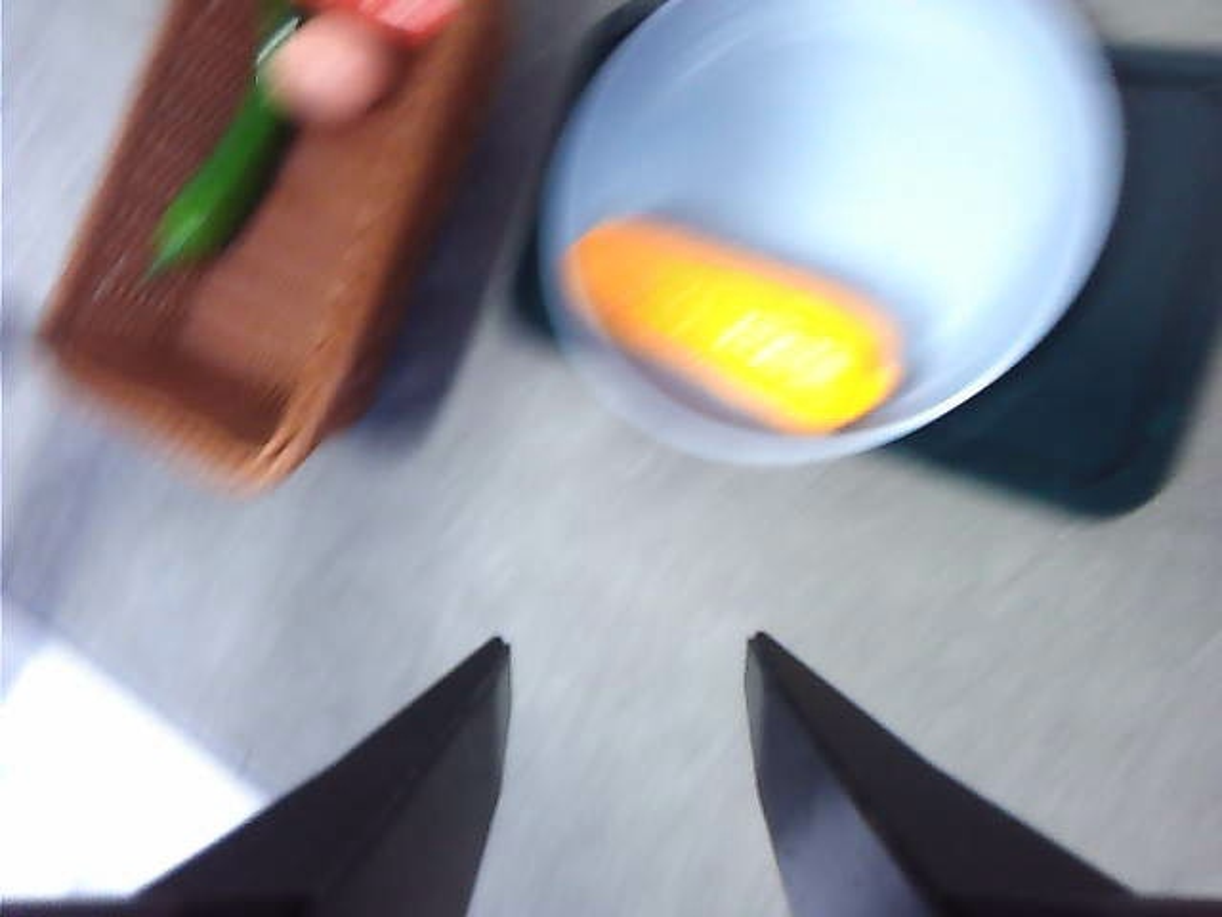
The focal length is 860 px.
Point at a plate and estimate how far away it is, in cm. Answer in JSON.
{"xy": [841, 134], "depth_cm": 33.6}
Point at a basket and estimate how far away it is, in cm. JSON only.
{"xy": [289, 268], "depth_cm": 45.2}
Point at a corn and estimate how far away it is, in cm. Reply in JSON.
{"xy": [736, 348], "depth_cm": 29.8}
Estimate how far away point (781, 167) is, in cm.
34.7
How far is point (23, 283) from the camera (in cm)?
56.7
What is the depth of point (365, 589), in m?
0.409
